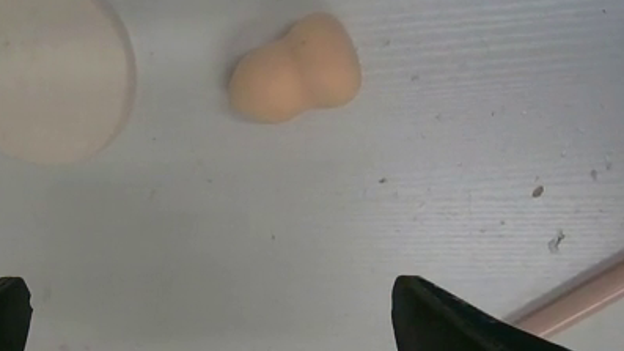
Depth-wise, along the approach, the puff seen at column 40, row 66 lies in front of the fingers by 14.6 centimeters.
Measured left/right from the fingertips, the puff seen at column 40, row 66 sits 7.9 centimeters left.
